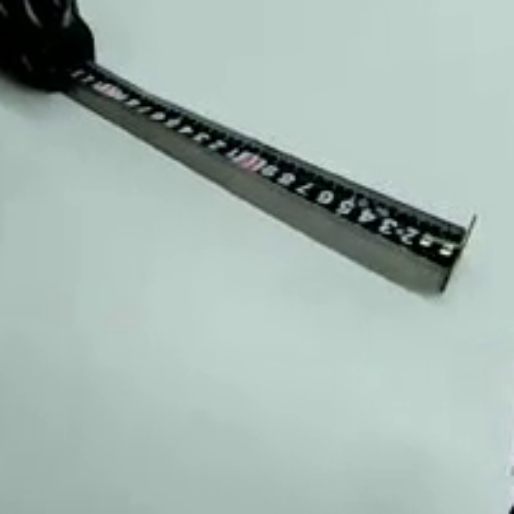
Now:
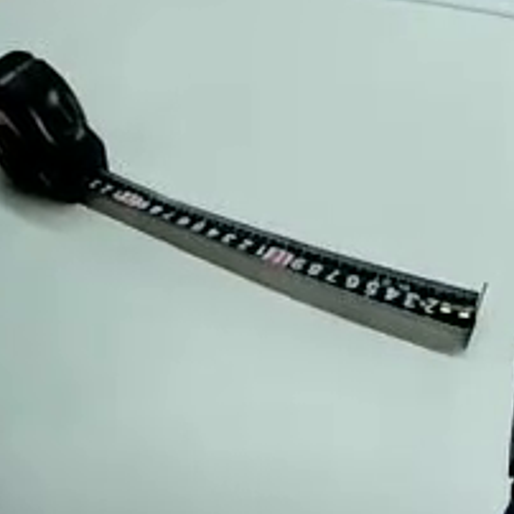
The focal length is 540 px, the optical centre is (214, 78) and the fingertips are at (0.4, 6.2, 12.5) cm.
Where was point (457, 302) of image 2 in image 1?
[440, 236]
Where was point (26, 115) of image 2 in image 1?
out of view
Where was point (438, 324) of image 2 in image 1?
[416, 258]
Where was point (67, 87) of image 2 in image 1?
out of view
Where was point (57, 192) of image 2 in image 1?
[38, 78]
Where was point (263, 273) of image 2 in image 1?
[234, 179]
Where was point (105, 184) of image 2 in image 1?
[87, 75]
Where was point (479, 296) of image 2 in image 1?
[465, 232]
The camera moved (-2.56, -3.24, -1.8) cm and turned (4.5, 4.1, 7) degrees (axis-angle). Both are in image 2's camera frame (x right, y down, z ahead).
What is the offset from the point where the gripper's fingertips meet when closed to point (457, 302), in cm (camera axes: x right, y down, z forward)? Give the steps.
Match in image 1: (440, 236)
Lens distortion: too large to triangulate
Depth ≈ 20.7 cm
Right of the camera ≈ 10.8 cm
Down from the camera ≈ 9.9 cm
From the fingertips = (right, down, depth) - fingertips = (10.8, 9.9, 20.7) - (0.4, 6.2, 12.5) = (10.4, 3.7, 8.2) cm
Between the fingers? no
